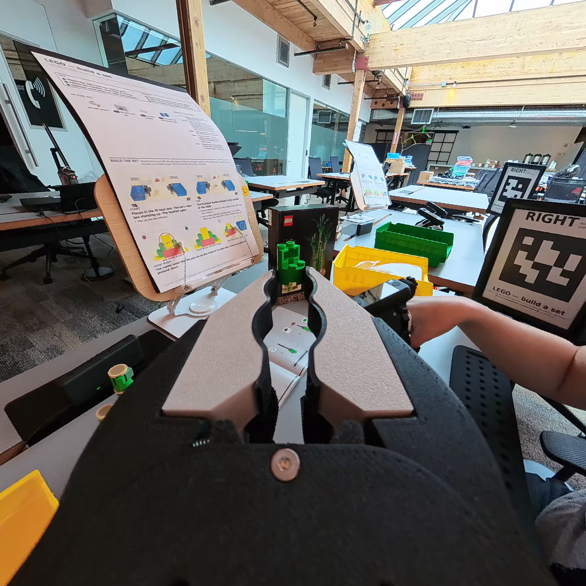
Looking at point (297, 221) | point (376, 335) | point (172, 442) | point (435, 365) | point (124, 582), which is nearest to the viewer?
point (124, 582)

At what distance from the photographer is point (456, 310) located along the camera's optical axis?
38.3 centimetres

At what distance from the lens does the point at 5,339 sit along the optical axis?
4.901 feet

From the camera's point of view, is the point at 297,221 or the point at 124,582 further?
the point at 297,221

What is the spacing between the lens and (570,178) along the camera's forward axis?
3920mm

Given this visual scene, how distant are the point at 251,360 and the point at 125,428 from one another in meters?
0.04

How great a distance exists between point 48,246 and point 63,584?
10.149ft

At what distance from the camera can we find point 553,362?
374 mm

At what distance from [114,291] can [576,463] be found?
257.6 cm

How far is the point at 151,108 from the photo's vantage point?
478 millimetres

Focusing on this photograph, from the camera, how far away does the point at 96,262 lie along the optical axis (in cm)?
224.2

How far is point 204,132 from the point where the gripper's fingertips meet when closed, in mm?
556

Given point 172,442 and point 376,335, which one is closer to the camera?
point 172,442

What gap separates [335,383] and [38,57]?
25.46 inches

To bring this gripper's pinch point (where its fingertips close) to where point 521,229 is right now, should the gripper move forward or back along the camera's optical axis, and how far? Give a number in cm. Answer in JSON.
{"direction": "forward", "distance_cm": 48.2}

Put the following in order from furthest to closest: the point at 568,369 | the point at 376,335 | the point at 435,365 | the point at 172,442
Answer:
the point at 435,365 > the point at 568,369 > the point at 376,335 > the point at 172,442

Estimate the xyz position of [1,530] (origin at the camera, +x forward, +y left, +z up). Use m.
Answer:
(0.216, 0.256, -0.209)

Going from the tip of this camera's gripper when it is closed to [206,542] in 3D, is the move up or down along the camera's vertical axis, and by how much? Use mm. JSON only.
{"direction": "down", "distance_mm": 56}

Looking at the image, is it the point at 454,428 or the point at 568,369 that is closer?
the point at 454,428

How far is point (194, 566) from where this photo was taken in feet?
0.13

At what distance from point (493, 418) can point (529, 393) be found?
146.5cm

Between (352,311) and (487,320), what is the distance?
1.337 feet

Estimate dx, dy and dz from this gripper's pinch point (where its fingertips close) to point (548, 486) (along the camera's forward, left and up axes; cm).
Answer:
(29.8, -46.9, -36.8)

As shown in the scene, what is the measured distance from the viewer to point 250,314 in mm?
97

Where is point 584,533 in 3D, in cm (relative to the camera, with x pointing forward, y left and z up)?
(30.2, -35.7, -29.4)

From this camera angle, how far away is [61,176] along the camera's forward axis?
149.2 centimetres

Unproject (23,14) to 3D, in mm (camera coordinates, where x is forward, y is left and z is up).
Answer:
(2654, 2904, 3003)
